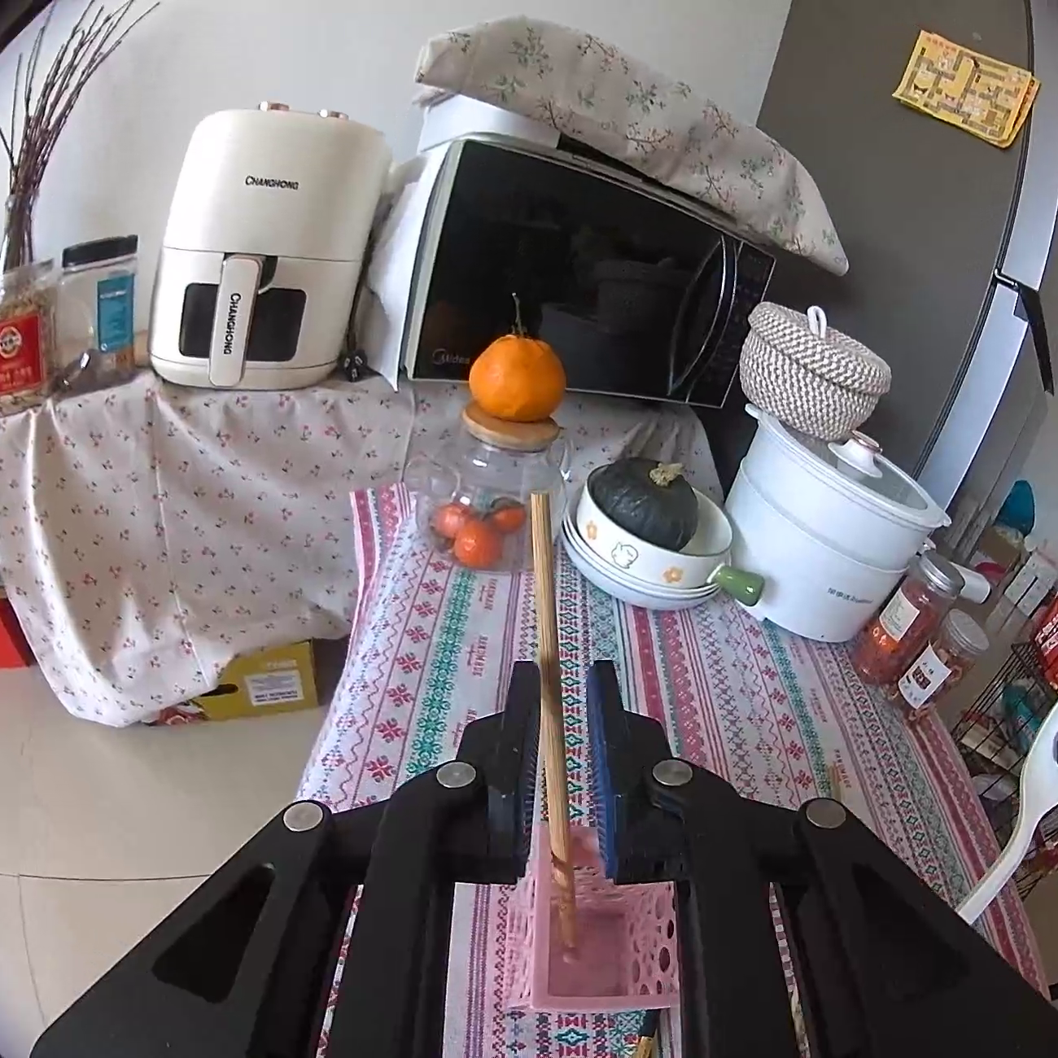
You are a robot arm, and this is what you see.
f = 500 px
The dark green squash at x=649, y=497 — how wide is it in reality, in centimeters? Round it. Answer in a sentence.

The real width of the dark green squash at x=649, y=497 is roughly 10 cm.

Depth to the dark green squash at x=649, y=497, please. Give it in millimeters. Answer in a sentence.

The camera is separated from the dark green squash at x=649, y=497 by 431 mm.

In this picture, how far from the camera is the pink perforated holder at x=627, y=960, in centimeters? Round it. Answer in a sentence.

The pink perforated holder at x=627, y=960 has a depth from the camera of 20 cm.

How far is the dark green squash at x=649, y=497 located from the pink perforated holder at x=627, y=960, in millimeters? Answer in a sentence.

The 3D distance between the dark green squash at x=649, y=497 and the pink perforated holder at x=627, y=960 comes to 355 mm.

